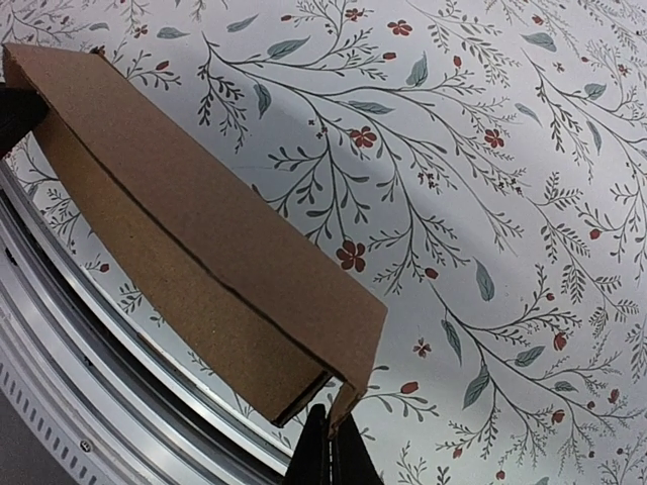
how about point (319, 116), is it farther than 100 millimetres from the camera Yes
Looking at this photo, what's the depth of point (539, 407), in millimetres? 183 millimetres
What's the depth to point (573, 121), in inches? 7.9 inches
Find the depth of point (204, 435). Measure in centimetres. 19.7 centimetres
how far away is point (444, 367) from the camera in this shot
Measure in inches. 7.5 inches
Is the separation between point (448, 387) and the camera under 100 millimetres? No
